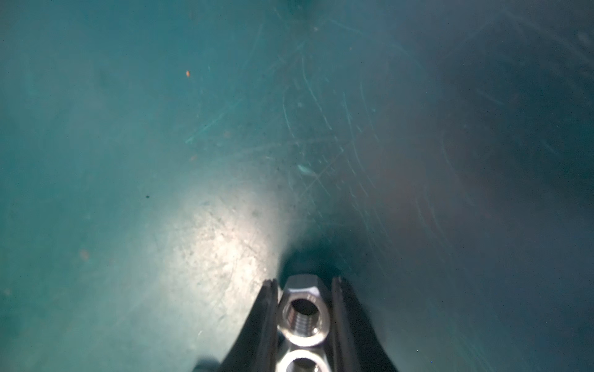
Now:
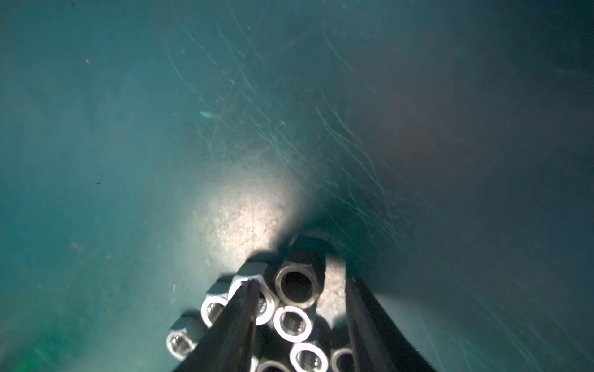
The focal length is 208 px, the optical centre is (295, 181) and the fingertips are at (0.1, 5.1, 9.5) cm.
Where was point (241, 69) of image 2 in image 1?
[354, 142]
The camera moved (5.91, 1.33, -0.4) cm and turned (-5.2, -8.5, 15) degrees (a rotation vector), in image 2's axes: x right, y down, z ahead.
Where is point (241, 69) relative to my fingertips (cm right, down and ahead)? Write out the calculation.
Match in image 1: (354, 142)
Lens distortion: small
Without the rotation = (354, 142) rotated by (5.2, 8.5, -15) degrees = (375, 100)
Parallax in x = 375 - 241 = 134 px
Pixels from centre = 375 - 295 = 80 px
Depth = (focal length · move right - pixels from centre · move ahead) / parallax = (208 · 5.91 - 80 · (-0.4)) / 134 = (1229.28 - (-32)) / 134 = 1261.28 / 134 = 9.4 cm
Right of the camera ≈ -2.4 cm
Down from the camera ≈ -4.7 cm
From the fingertips = (right, down, depth) - fingertips = (-2.4, -4.7, 9.4) - (0.1, 5.1, 9.5) = (-2.5, -9.8, -0.1) cm
Would closing now pinch that exact spot? no
